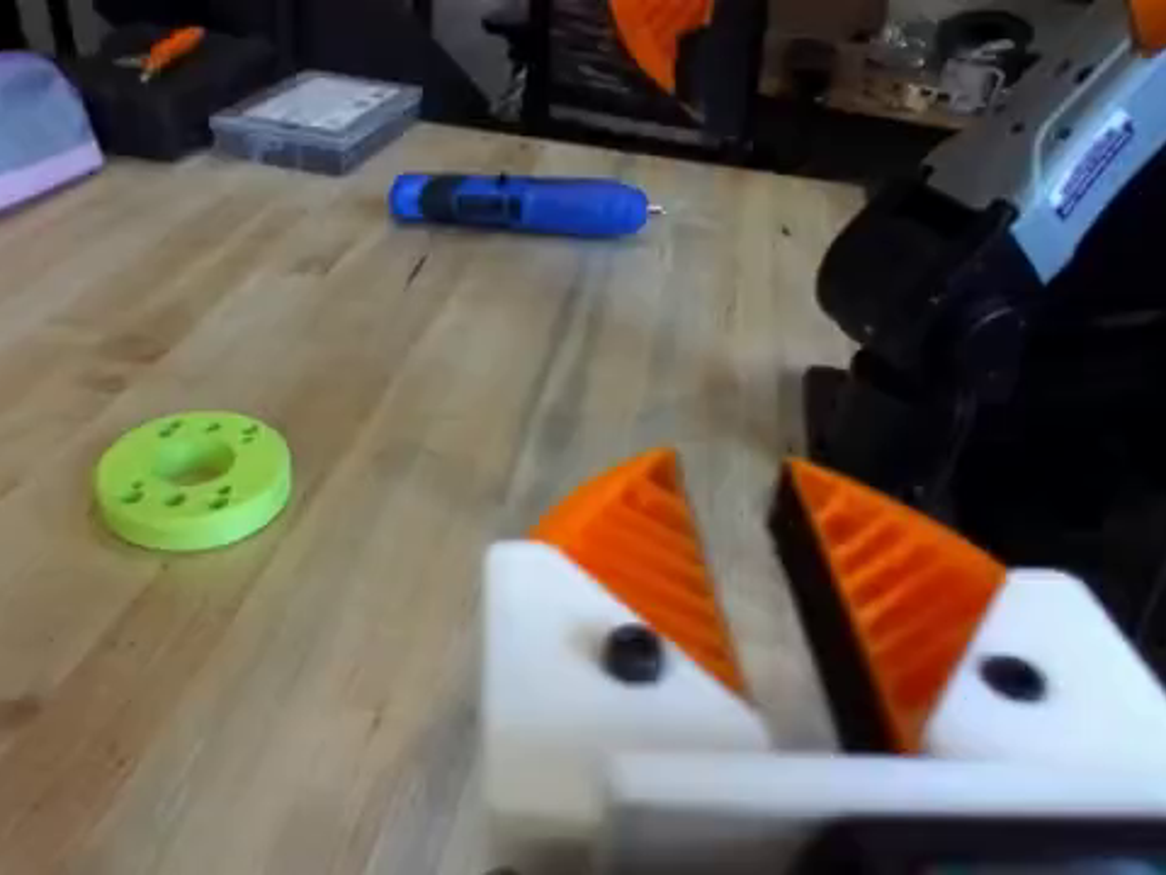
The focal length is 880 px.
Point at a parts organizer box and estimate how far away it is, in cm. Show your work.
Location: (319, 110)
Opposite edges: (229, 107), (400, 135)
Apparent span = sqrt((400 - 229)^2 + (135 - 107)^2) = 173 px
Actual span ≈ 16.0 cm
Depth = focal length * actual span / apparent span = 880 * 16.0 / 173 = 81.4 cm
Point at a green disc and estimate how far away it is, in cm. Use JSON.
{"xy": [197, 477], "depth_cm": 43.1}
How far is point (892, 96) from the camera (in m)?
1.83
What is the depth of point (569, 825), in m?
0.09
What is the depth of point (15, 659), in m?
0.35
